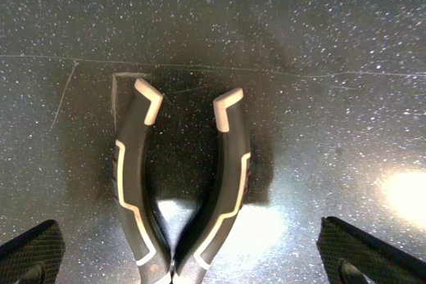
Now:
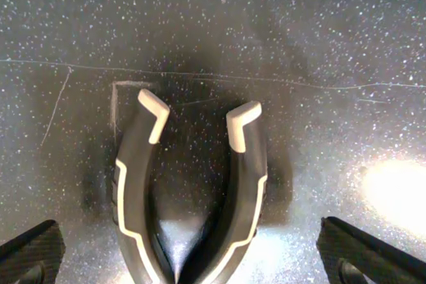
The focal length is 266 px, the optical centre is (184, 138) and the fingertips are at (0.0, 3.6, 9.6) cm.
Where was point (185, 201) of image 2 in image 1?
[179, 181]
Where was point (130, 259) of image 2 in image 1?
[129, 230]
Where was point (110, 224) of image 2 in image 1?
[111, 202]
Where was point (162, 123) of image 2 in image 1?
[156, 107]
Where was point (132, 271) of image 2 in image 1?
[131, 242]
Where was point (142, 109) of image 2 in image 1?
[138, 94]
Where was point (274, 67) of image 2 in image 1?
[255, 58]
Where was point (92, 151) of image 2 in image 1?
[95, 135]
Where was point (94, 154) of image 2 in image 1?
[97, 138]
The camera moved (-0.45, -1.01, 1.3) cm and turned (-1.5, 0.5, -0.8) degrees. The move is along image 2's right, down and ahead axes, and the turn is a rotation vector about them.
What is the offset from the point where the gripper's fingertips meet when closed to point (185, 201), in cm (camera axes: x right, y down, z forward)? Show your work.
Same point in image 1: (179, 181)
Lens distortion: small
With the camera's turn undone = (179, 181) rotated by (1.5, -0.5, 0.8) degrees = (176, 174)
Shift in y = 174 − 201 = -27 px
Pixels from centre = 174 − 138 = 36 px
Depth = (focal length × move down − pixels from centre × move ahead) ÷ shift = (266 × (-1.01) − 36 × 1.3) ÷ (-27) = (-268.66 − 46.8) ÷ (-27) = -315.46 ÷ (-27) = 11.7 cm
Right of the camera = (x − centre x) × depth ÷ focal length = (185 − 184) × 11.7 ÷ 266 = 0.0 cm
Down from the camera = (y − centre y) × depth ÷ focal length = (201 − 138) × 11.7 ÷ 266 = 2.8 cm
Offset = (right, down, depth) − fingertips = (0.0, 2.8, 11.7) − (0.0, 3.6, 9.6) = (0.0, -0.8, 2.1) cm
Would the fingertips close on that exact spot? no
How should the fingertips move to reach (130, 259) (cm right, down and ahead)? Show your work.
Same point in image 1: (129, 230)
Lens distortion: small
With the camera's turn undone = (129, 230) rotated by (1.5, -0.5, 0.8) degrees = (126, 222)
Shift in y = 222 − 259 = -37 px
Pixels from centre = 222 − 138 = 84 px
Depth = (focal length × move down − pixels from centre × move ahead) ÷ shift = (266 × (-1.01) − 84 × 1.3) ÷ (-37) = (-268.66 − 109.2) ÷ (-37) = -377.86 ÷ (-37) = 10.2 cm
Right of the camera = (x − centre x) × depth ÷ focal length = (130 − 184) × 10.2 ÷ 266 = -2.1 cm
Down from the camera = (y − centre y) × depth ÷ focal length = (259 − 138) × 10.2 ÷ 266 = 4.6 cm
Offset = (right, down, depth) − fingertips = (-2.1, 4.6, 10.2) − (0.0, 3.6, 9.6) = (-2.1, 1.0, 0.6) cm
Would the fingertips close on that exact spot? maybe
